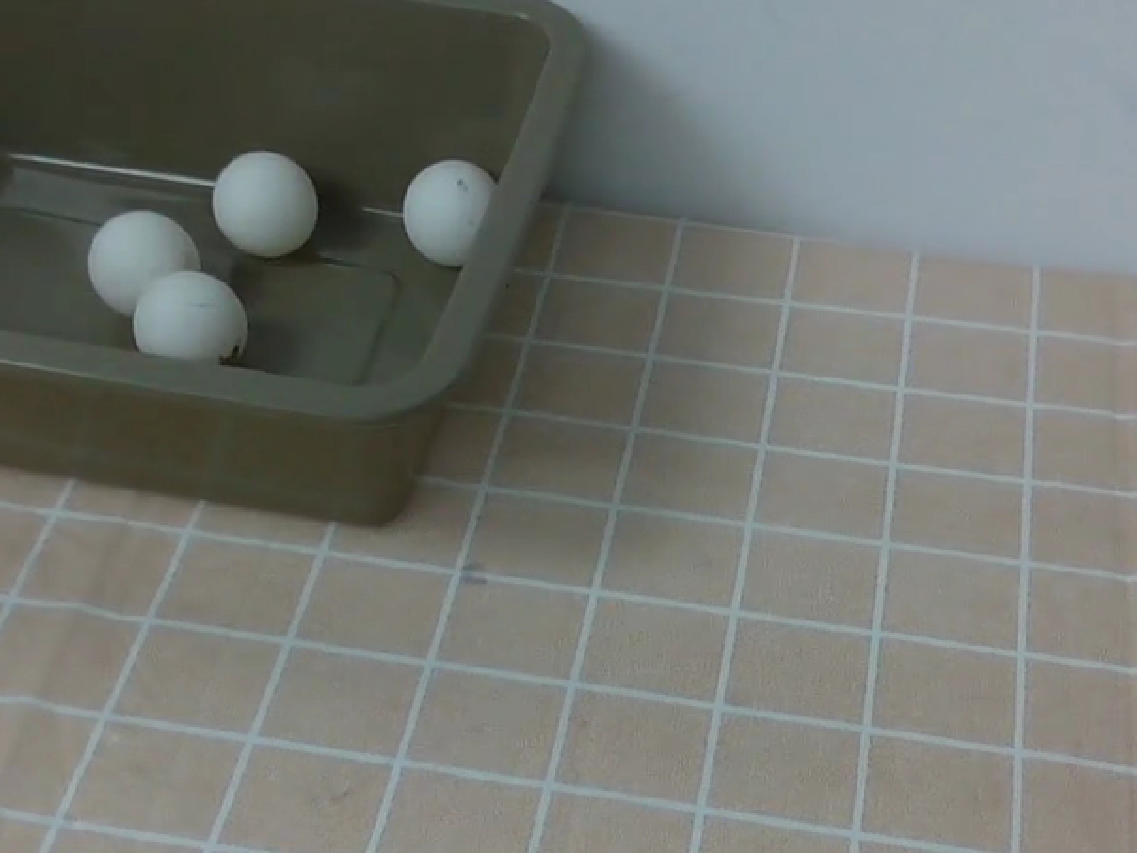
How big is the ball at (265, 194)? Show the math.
Physical size ≈ 4.0 cm
Endpoints: (265, 151), (265, 257)
Size in pixels = 257 − 151 = 106 px
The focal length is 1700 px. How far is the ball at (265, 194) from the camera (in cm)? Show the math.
Depth = focal length × physical size / size in pixels = 1700 × 4.0 / 106 = 64.2 cm
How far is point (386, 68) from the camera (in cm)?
65.3
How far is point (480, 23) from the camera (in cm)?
62.9
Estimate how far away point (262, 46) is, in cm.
65.7
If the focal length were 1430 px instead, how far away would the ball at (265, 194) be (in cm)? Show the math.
Depth = focal length × physical size / size in pixels = 1430 × 4.0 / 106 = 54.0 cm
